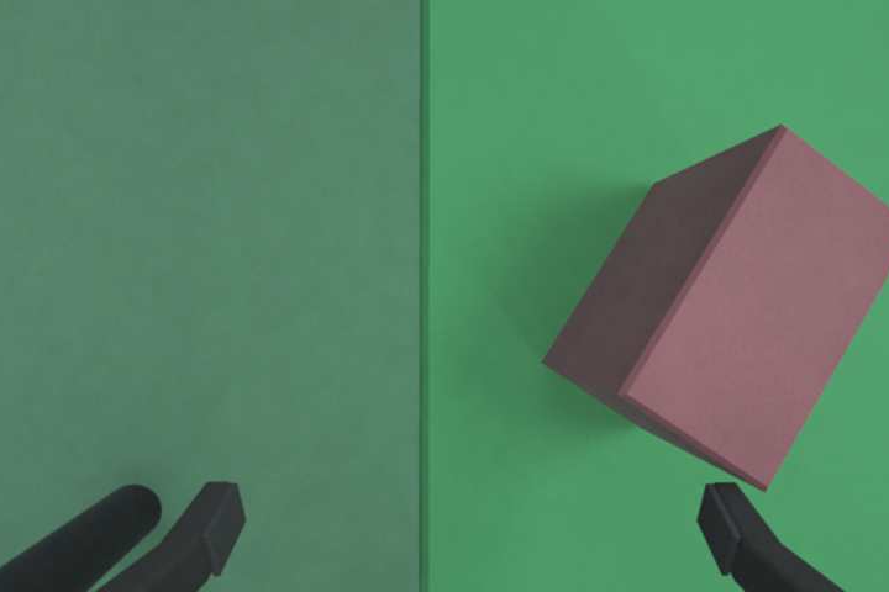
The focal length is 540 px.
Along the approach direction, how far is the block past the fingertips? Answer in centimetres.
Roughly 1.3 cm.
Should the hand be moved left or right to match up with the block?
Right.
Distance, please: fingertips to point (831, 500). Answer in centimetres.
Roughly 14.1 cm.
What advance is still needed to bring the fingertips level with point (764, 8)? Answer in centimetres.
Roughly 11.8 cm.
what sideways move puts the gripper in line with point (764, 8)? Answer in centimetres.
Right by 9.9 cm.
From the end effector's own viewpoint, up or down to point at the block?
Up.
